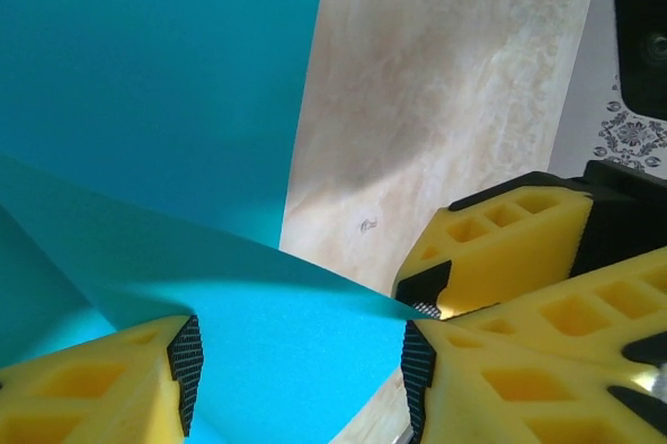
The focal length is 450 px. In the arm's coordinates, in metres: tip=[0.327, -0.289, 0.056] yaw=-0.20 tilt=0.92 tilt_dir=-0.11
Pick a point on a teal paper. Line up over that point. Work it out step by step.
Teal paper: pixel (130, 38)
Going straight down, the gripper lands at: (241, 305)
Error right in the picture: about -0.006 m
Error up in the picture: about 0.059 m
Picture right, in the arm's axes = (cos(yaw), sin(yaw)) = (cos(-0.20), sin(-0.20)) = (0.980, -0.199)
Picture up, in the arm's axes = (-sin(yaw), cos(yaw)) = (0.199, 0.980)
Move = error right * picture right + error up * picture up = -0.006 * (0.980, -0.199) + 0.059 * (0.199, 0.980) = (0.006, 0.059) m
New position = tip + move = (0.327, -0.289) + (0.006, 0.059) = (0.333, -0.230) m
Length of the move = sqrt(0.006^2 + 0.059^2) = 0.059 m
Lined up before the move (within 0.02 m)? 0.059 >= 0.02, so no
